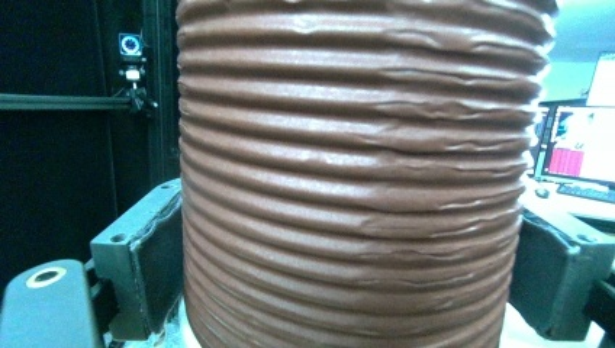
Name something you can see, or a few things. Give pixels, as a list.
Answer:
- brown ribbed cup (358, 174)

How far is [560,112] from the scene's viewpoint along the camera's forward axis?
5.186 feet

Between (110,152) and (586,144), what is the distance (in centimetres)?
210.8

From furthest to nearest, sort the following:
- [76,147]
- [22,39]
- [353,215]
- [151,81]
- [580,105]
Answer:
[580,105] → [151,81] → [76,147] → [22,39] → [353,215]

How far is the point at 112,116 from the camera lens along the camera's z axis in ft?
3.609

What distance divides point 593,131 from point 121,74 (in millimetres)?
2084

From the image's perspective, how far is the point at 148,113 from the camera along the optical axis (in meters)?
1.177

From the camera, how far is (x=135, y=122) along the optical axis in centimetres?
118.5

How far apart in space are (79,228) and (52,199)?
141 mm

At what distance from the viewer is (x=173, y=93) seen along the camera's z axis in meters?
1.198

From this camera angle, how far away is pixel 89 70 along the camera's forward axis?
3.320 feet

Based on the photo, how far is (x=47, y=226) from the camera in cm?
96.7

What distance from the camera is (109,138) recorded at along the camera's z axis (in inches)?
43.57

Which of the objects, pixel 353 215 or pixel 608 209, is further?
pixel 608 209

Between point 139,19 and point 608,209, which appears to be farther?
point 608,209

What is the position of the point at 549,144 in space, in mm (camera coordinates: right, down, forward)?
(1253, -152, 1617)

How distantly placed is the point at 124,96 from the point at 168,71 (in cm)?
18.1

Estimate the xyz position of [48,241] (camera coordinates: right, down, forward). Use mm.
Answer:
(-808, 213, 979)
